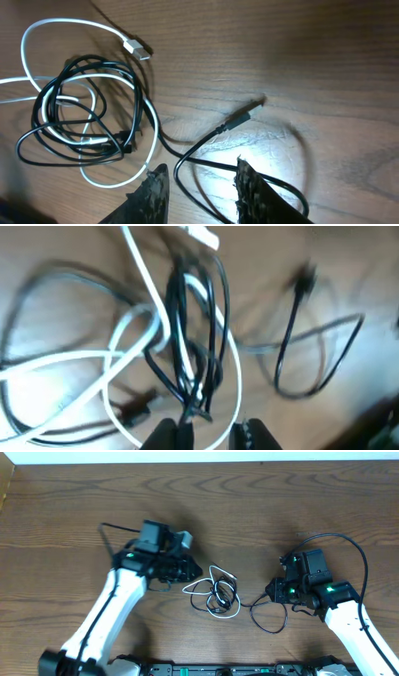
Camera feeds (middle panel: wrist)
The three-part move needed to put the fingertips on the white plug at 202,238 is 7 mm to the left, 2 mm up and 184 mm forward.
